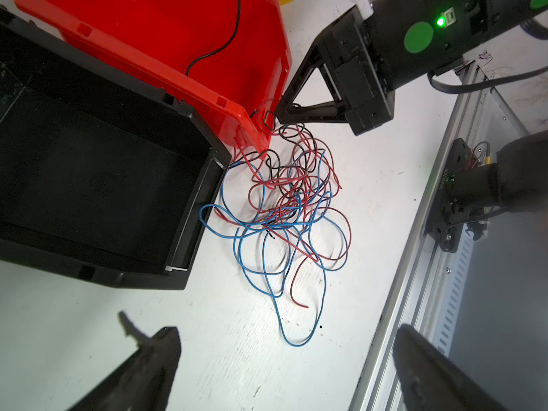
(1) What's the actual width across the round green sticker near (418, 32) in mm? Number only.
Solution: 16
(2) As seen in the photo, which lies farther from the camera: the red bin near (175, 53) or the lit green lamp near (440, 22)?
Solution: red bin
